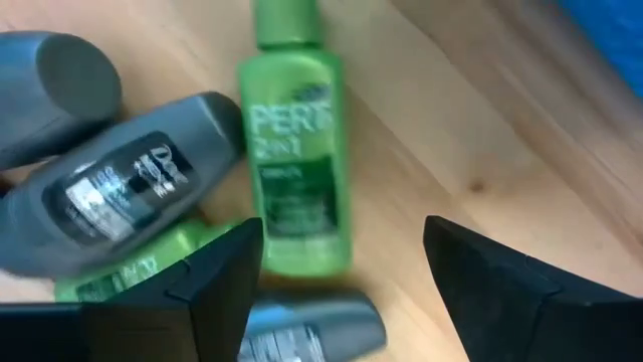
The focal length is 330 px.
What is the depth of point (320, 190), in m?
0.113
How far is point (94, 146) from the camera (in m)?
0.120
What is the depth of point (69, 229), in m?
0.120
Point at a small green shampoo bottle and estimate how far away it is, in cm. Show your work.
Location: (292, 160)
Endpoints: (247, 141), (344, 135)
Size in the image = sqrt((344 - 247)^2 + (141 - 135)^2) = 97 px
Real size: about 3.3 cm
Depth = focal length * real size / size in the image = 330 * 3.3 / 97 = 11.2 cm
